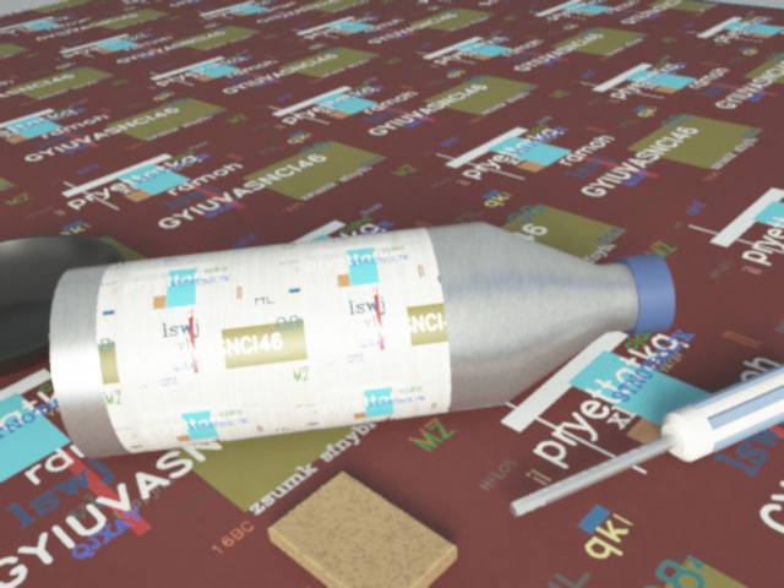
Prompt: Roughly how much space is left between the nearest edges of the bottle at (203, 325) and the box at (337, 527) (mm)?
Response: 17 mm

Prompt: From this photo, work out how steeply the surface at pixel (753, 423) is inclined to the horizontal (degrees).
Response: 68°

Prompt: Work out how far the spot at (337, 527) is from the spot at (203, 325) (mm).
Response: 78 mm

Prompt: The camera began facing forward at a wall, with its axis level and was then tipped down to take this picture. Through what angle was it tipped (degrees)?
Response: 32°

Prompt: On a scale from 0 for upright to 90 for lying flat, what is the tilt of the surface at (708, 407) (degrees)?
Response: 82°

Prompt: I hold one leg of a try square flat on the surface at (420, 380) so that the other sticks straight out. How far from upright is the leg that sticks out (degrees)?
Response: 89°

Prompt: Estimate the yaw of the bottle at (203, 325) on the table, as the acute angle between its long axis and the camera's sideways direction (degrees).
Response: 7°

